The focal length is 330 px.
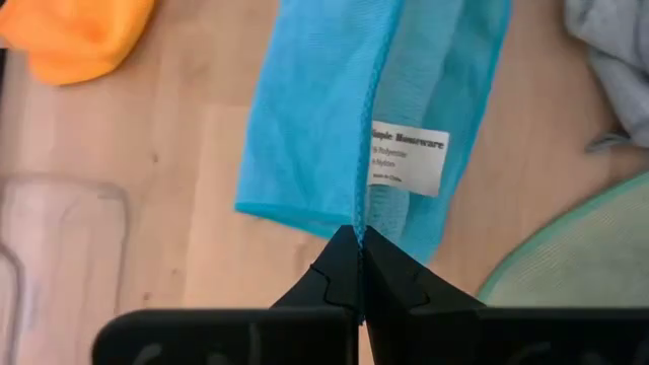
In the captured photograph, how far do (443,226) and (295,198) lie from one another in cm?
10.1

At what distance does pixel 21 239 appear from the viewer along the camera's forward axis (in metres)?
0.283

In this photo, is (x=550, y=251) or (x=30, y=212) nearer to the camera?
(x=550, y=251)

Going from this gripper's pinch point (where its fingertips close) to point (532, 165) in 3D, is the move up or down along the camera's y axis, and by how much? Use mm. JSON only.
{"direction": "up", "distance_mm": 32}

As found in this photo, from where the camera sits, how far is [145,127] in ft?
0.872

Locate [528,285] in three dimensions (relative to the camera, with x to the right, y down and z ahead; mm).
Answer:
(122, 61, 197)

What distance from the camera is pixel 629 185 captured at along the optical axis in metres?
0.192

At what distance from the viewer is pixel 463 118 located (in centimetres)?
21.5

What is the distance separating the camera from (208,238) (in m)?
0.252

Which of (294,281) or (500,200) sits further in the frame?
(294,281)

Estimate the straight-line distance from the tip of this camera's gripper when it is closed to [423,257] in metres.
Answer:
0.124

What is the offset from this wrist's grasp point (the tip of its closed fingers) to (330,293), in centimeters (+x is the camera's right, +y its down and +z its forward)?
(-1.0, 0.2, -4.6)

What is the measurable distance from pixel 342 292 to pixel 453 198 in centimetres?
17.6

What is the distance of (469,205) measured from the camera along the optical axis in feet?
0.714

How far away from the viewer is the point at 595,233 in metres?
0.192

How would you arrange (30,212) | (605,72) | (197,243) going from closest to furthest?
(605,72) → (197,243) → (30,212)

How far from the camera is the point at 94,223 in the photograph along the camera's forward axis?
0.886ft

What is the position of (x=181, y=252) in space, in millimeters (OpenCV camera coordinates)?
(-114, 53, 256)

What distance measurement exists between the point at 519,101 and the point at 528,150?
0.033 meters

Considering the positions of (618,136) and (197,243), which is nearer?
(618,136)

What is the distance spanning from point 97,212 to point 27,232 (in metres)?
0.073

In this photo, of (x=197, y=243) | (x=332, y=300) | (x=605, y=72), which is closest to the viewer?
(x=332, y=300)

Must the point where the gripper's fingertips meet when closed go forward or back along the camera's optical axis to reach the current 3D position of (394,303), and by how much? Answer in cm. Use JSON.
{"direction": "back", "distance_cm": 4.5}

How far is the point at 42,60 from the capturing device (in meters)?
0.262

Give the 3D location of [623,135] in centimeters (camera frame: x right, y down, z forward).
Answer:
(18.3, -3.1, 20.0)

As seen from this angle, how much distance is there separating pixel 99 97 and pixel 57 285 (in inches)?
6.40

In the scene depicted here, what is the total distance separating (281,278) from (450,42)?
0.196m
